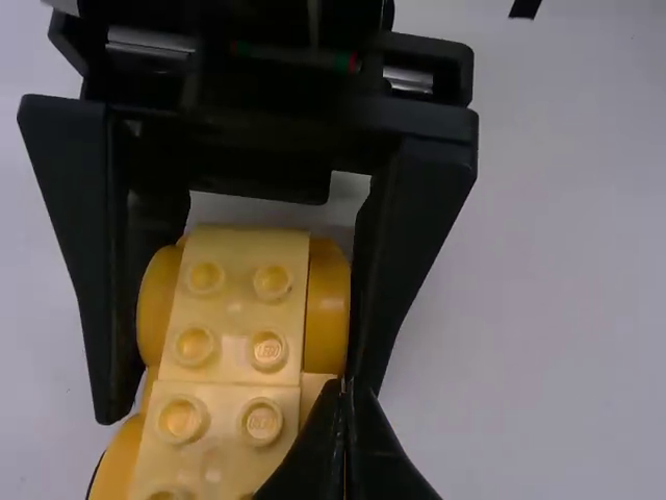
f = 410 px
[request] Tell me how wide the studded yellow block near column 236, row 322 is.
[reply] 3.1 cm
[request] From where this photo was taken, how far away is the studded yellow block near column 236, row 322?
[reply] 9.5 cm
